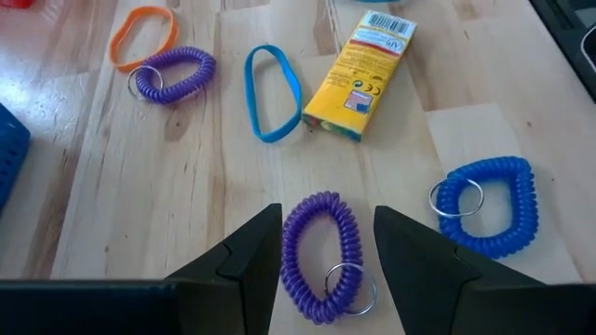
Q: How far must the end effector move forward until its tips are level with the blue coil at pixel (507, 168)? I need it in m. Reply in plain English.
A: The fingertips would draw level with the blue coil at pixel (507, 168) after a forward move of 0.046 meters.
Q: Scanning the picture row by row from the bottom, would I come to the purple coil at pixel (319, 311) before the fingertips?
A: Yes.
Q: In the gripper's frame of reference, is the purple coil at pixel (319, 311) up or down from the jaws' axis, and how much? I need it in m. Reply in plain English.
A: The gripper's vertical error to the purple coil at pixel (319, 311), expressed in its own frame, is 0.051 meters down.
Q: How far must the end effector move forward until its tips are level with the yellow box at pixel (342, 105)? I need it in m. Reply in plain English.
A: The fingertips would draw level with the yellow box at pixel (342, 105) after a forward move of 0.078 meters.
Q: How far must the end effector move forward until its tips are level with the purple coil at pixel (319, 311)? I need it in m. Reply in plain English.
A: The fingertips would draw level with the purple coil at pixel (319, 311) after a forward move of 0.009 meters.
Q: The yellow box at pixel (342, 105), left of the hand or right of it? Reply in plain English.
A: To bring the tool in line with the yellow box at pixel (342, 105), nudge it right.
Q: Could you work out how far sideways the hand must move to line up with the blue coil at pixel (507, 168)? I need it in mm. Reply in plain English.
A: Relative to the jaws, the side-to-side position of the blue coil at pixel (507, 168) is 95 millimeters right.
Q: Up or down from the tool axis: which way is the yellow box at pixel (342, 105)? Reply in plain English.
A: In gripper coordinates, the vertical direction toward the yellow box at pixel (342, 105) is up.
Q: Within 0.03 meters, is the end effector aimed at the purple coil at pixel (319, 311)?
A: No.
